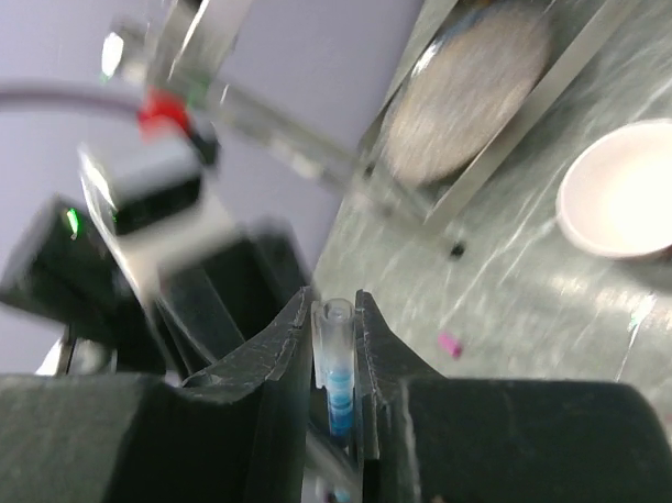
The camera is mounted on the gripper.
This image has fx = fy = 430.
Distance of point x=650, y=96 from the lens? About 40.8 cm from the camera.
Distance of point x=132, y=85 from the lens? About 60.3 cm from the camera.
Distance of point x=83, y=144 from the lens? About 60.2 cm from the camera.
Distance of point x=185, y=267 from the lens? About 19.7 cm from the camera.
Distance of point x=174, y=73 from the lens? About 34.0 cm from the camera.
